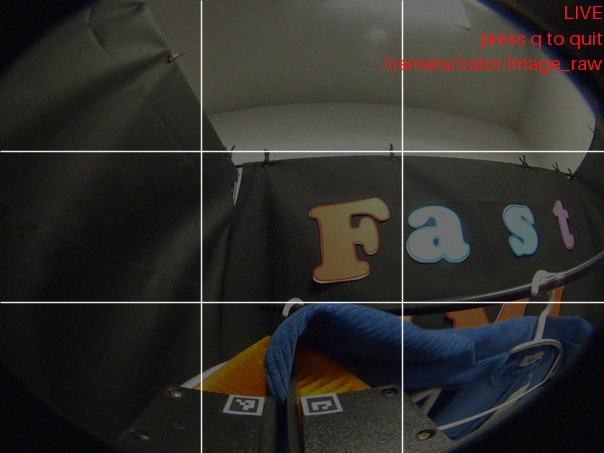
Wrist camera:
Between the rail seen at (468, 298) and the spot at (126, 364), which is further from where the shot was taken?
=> The spot at (126, 364) lies farther out.
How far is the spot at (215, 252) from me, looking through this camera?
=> Looks like 71.7 cm.
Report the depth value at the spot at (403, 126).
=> 156.2 cm, roughly.
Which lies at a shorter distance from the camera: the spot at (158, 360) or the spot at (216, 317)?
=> Going with the spot at (158, 360).
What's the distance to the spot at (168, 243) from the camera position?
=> I'd estimate 51.6 cm.
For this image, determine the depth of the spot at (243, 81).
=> It's about 155.3 cm away.
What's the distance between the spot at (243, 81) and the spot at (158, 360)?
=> Straight line: 218.5 cm.
